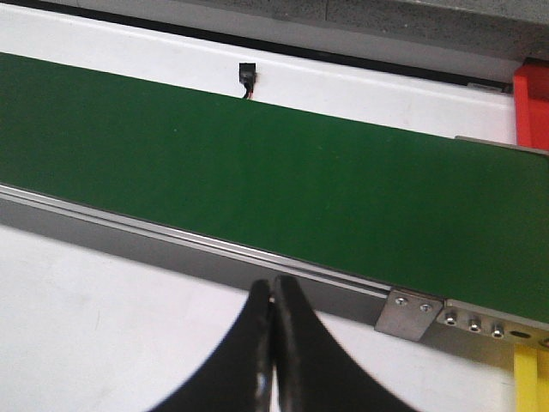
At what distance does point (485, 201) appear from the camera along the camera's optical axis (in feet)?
1.04

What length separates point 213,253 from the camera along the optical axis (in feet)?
1.02

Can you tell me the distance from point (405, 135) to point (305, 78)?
199 millimetres

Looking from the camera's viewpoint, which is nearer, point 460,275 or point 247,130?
point 460,275

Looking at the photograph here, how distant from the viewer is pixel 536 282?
27.6 centimetres

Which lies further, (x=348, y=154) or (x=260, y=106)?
(x=260, y=106)

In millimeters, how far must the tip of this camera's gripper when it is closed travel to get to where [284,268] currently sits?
182

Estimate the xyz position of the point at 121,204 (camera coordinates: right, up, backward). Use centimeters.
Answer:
(-11.4, -0.7, -32.0)

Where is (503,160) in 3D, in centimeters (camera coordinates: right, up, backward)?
(18.5, 2.8, -34.1)

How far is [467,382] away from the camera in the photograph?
1.002ft

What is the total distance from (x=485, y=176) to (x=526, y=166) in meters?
0.04

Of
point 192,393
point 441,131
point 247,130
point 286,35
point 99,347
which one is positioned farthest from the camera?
point 286,35

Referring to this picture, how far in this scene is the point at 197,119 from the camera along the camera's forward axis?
0.38 m

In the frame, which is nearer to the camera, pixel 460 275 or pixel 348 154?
pixel 460 275

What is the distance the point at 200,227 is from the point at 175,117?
0.401 ft

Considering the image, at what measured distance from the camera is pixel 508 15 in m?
0.42

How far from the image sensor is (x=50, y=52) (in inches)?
22.00

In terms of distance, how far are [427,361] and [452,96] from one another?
0.31 m

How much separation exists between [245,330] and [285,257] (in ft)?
0.68

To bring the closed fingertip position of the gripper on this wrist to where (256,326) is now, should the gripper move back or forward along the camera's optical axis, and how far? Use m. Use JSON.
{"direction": "back", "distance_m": 0.030}

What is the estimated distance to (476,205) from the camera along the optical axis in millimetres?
315

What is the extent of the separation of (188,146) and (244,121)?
2.14 inches

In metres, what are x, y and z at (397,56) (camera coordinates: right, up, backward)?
(0.152, 0.169, -0.514)

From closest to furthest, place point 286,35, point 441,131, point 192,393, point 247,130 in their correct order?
1. point 192,393
2. point 247,130
3. point 441,131
4. point 286,35

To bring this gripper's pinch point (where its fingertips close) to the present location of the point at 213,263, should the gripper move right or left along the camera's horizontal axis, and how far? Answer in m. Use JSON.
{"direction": "left", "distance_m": 0.050}

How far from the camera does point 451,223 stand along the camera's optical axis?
0.30 metres

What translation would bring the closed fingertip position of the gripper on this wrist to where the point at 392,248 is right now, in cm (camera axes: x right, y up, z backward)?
(8.0, -0.4, -17.7)
